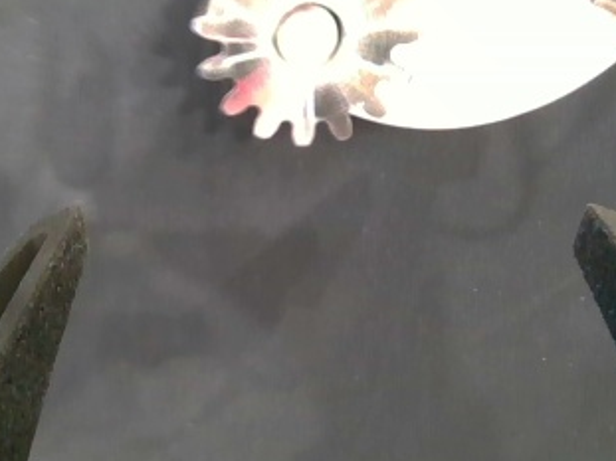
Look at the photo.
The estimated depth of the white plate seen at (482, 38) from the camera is eighteen centimetres.
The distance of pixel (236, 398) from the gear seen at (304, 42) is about sixteen centimetres.
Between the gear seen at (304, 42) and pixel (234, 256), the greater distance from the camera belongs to pixel (234, 256).
